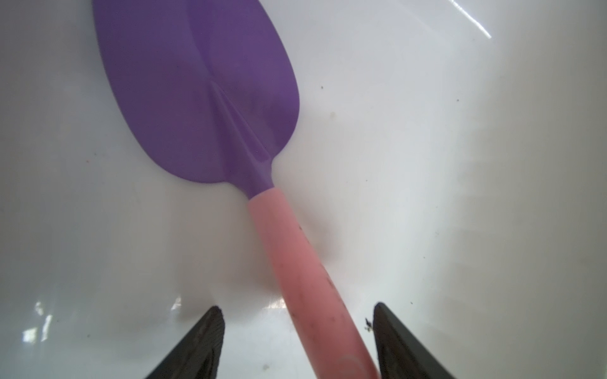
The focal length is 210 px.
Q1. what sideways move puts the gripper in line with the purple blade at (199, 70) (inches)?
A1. 1.7 left

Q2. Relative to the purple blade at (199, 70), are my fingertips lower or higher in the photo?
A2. lower

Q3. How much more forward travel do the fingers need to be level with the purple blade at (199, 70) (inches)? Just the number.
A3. 1.7

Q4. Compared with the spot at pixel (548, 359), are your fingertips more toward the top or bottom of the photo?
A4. top

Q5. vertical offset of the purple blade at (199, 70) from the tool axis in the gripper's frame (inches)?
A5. 3.6 up

